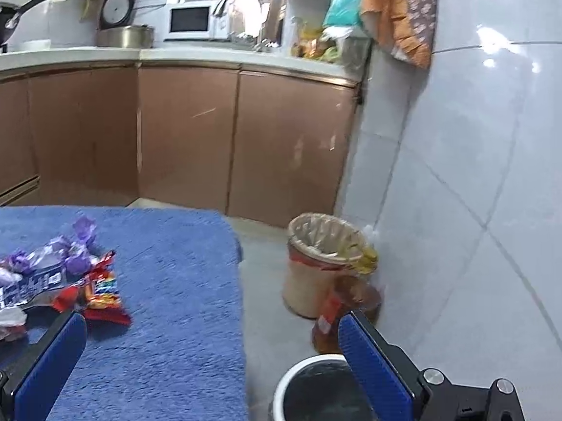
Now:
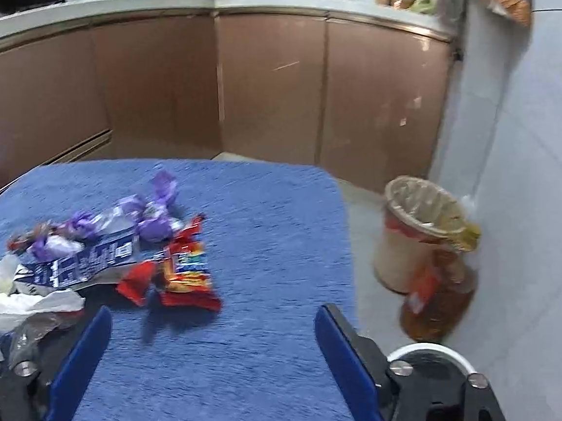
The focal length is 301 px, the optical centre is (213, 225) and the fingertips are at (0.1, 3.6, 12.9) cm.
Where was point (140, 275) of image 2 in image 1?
[67, 296]
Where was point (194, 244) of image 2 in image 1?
[108, 273]
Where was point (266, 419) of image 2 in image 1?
[170, 401]
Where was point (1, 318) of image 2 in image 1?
out of view
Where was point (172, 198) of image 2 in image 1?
[91, 239]
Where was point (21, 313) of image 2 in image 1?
out of view
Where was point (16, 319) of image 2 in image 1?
out of view
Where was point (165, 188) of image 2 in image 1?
[85, 231]
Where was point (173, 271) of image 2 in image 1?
[92, 293]
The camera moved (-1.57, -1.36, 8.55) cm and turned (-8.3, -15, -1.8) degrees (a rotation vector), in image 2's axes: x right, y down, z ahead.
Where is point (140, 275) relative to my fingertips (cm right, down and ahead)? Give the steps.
Same point in image 1: (67, 296)
Lens distortion: too large to triangulate
Depth ≈ 23.3 cm
Right of the camera ≈ -5.9 cm
Down from the camera ≈ 4.0 cm
From the fingertips = (right, down, depth) − fingertips = (-5.9, 4.0, 23.3) − (0.1, 3.6, 12.9) = (-6.0, 0.4, 10.4) cm
If I closed now, would that point be between the fingertips? no
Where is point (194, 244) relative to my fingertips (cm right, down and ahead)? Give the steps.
Same point in image 1: (108, 273)
Lens distortion: too large to triangulate
Depth ≈ 25.2 cm
Right of the camera = (x − centre x) × depth ÷ focal length = (194 − 213) × 25.2 ÷ 301 = -1.6 cm
Down from the camera = (y − centre y) × depth ÷ focal length = (244 − 225) × 25.2 ÷ 301 = 1.6 cm
From the fingertips = (right, down, depth) − fingertips = (-1.6, 1.6, 25.2) − (0.1, 3.6, 12.9) = (-1.7, -2.0, 12.3) cm
If I closed now, would that point be between the fingertips? no
